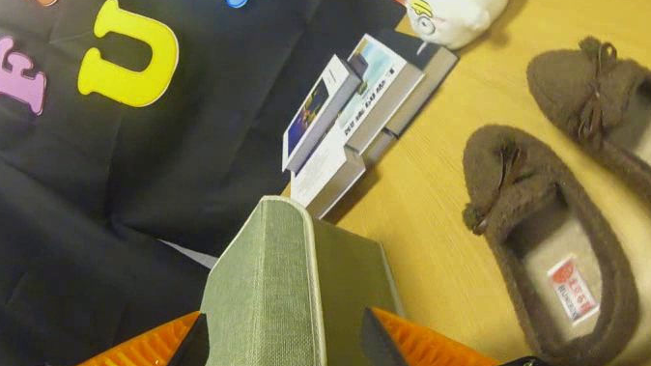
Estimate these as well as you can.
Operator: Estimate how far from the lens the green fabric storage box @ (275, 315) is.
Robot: 206 mm
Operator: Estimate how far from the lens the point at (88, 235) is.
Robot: 843 mm
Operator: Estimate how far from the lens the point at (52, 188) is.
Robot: 884 mm
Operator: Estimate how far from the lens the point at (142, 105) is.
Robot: 798 mm
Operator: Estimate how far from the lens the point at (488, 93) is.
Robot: 338 mm
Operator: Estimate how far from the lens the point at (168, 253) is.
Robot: 1000 mm
